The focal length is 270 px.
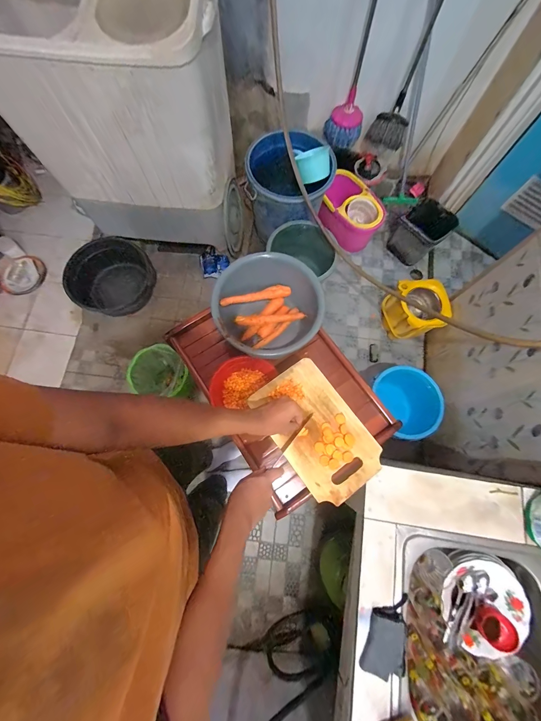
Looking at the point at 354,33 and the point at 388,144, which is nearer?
the point at 354,33

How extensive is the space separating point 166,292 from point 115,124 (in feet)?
2.367

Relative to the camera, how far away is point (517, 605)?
2.096ft

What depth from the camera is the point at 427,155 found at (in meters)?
1.618

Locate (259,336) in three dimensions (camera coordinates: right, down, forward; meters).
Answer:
(-0.032, -0.072, 0.849)

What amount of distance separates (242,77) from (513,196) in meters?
1.470

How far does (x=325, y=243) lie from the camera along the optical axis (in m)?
1.345

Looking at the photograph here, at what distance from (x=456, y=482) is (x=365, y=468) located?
0.283 m

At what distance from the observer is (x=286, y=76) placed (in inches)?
54.72

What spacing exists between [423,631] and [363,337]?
1198 millimetres

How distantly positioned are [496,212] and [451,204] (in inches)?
9.00

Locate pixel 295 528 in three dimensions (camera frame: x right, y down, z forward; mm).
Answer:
(118, 803, 1260)

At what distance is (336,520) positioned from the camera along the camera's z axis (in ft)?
4.043

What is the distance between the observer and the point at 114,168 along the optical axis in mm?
1094

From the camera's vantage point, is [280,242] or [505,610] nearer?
[505,610]

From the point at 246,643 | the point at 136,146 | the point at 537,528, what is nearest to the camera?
the point at 537,528

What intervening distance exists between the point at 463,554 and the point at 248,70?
6.983ft

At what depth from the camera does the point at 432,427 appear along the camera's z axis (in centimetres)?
109.1

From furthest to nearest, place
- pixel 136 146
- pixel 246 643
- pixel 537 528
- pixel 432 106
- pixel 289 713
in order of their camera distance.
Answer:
pixel 432 106 → pixel 246 643 → pixel 136 146 → pixel 289 713 → pixel 537 528

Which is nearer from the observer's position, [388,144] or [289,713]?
[289,713]

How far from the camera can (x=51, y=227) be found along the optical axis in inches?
63.63

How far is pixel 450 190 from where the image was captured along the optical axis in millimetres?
1525

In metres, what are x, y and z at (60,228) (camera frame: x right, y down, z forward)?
(-1.240, -0.775, 1.624)
